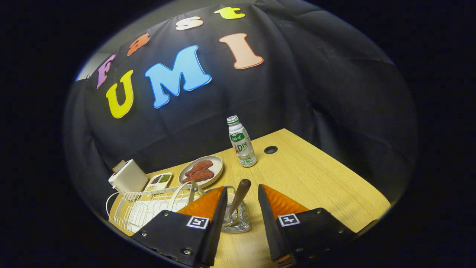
the small bottle width:
56mm
camera-to-small bottle distance:
348mm
